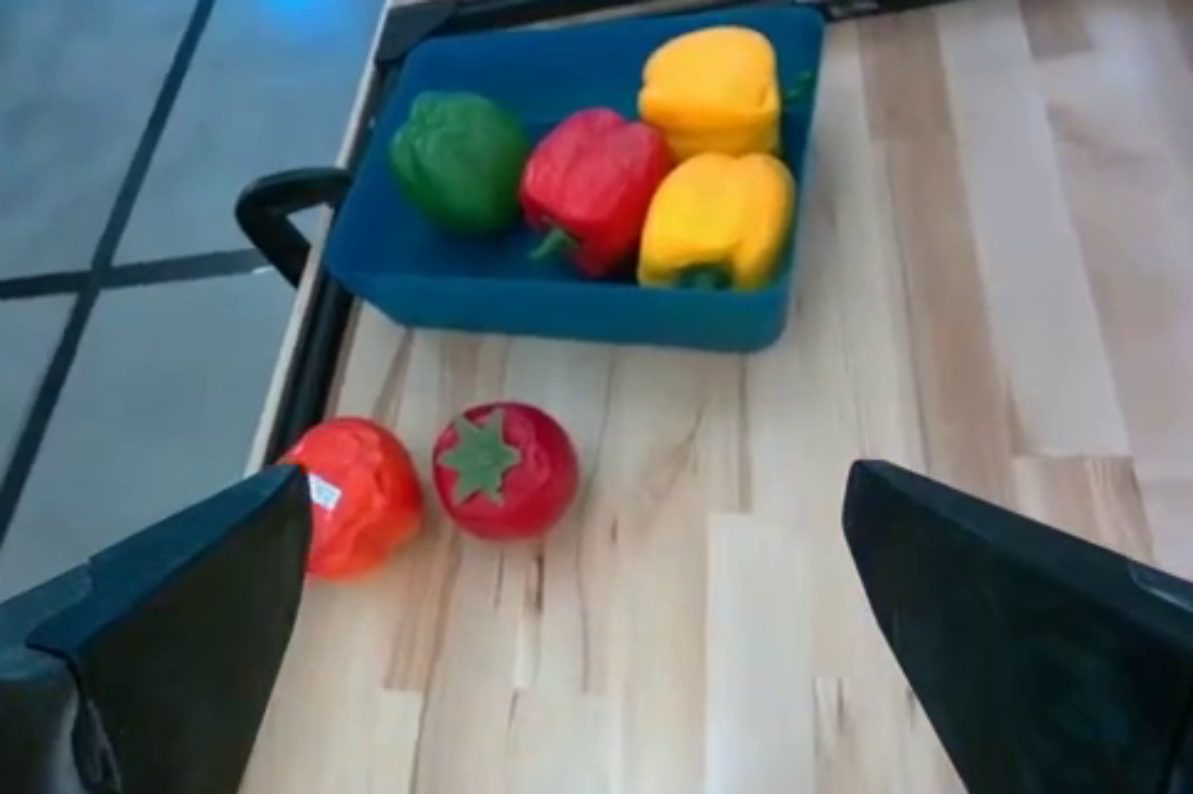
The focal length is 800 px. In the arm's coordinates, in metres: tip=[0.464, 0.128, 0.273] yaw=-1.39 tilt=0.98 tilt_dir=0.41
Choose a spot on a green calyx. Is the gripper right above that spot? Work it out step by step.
Green calyx: pixel (483, 455)
Where the gripper would land: (748, 763)
Gap right in the picture: about -0.091 m
Gap up in the picture: about 0.121 m
Picture right, in the arm's axes = (cos(yaw), sin(yaw)) = (cos(-1.39), sin(-1.39)) = (0.180, -0.984)
Picture up, in the arm's axes = (-sin(yaw), cos(yaw)) = (0.984, 0.180)
Move = gap right * picture right + gap up * picture up = -0.091 * (0.180, -0.984) + 0.121 * (0.984, 0.180) = (0.103, 0.111) m
Target = tip + move = (0.464, 0.128) + (0.103, 0.111) = (0.567, 0.239) m
Length of the move = sqrt(0.103^2 + 0.111^2) = 0.151 m
Lined up (within 0.02 m)? 0.151 >= 0.02, so no
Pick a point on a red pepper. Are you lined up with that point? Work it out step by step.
Red pepper: pixel (598, 168)
Where the gripper would land: (748, 763)
Gap right in the picture: about -0.023 m
Gap up in the picture: about 0.269 m
Picture right, in the arm's axes = (cos(yaw), sin(yaw)) = (cos(-1.39), sin(-1.39)) = (0.180, -0.984)
Picture up, in the arm's axes = (-sin(yaw), cos(yaw)) = (0.984, 0.180)
Move = gap right * picture right + gap up * picture up = -0.023 * (0.180, -0.984) + 0.269 * (0.984, 0.180) = (0.261, 0.071) m
Target = tip + move = (0.464, 0.128) + (0.261, 0.071) = (0.725, 0.199) m
Length of the move = sqrt(0.261^2 + 0.071^2) = 0.270 m
Lined up (within 0.02 m)? 0.270 >= 0.02, so no
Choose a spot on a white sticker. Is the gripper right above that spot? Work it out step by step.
White sticker: pixel (330, 502)
Where the gripper would land: (748, 763)
Gap right in the picture: about -0.169 m
Gap up in the picture: about 0.111 m
Picture right, in the arm's axes = (cos(yaw), sin(yaw)) = (cos(-1.39), sin(-1.39)) = (0.180, -0.984)
Picture up, in the arm's axes = (-sin(yaw), cos(yaw)) = (0.984, 0.180)
Move = gap right * picture right + gap up * picture up = -0.169 * (0.180, -0.984) + 0.111 * (0.984, 0.180) = (0.079, 0.186) m
Target = tip + move = (0.464, 0.128) + (0.079, 0.186) = (0.543, 0.314) m
Length of the move = sqrt(0.079^2 + 0.186^2) = 0.202 m
Lined up (within 0.02 m)? 0.202 >= 0.02, so no
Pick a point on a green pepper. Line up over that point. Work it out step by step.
Green pepper: pixel (461, 146)
Where the gripper would land: (748, 763)
Gap right in the picture: about -0.098 m
Gap up in the picture: about 0.306 m
Picture right, in the arm's axes = (cos(yaw), sin(yaw)) = (cos(-1.39), sin(-1.39)) = (0.180, -0.984)
Picture up, in the arm's axes = (-sin(yaw), cos(yaw)) = (0.984, 0.180)
Move = gap right * picture right + gap up * picture up = -0.098 * (0.180, -0.984) + 0.306 * (0.984, 0.180) = (0.283, 0.152) m
Target = tip + move = (0.464, 0.128) + (0.283, 0.152) = (0.747, 0.280) m
Length of the move = sqrt(0.283^2 + 0.152^2) = 0.321 m
Already lined up (within 0.02 m)? 0.321 >= 0.02, so no
